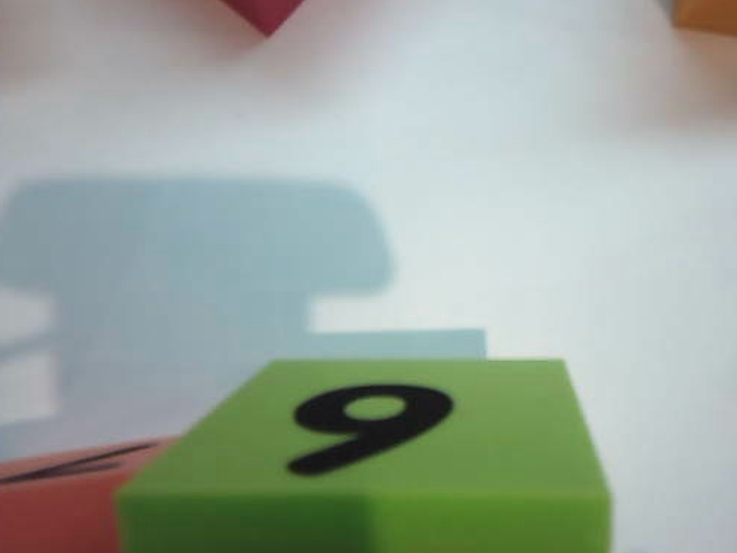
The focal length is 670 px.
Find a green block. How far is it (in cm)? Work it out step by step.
Location: (369, 501)
Opposite edges: (117, 503), (608, 503)
Apparent size = 608 - 117 = 491 px
True size ≈ 4.9 cm
Distance from the camera = focal length · true size / apparent size = 670 · 4.9 / 491 = 6.7 cm
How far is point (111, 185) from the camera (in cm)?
15.0
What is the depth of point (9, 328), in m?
0.145
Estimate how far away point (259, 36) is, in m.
0.158
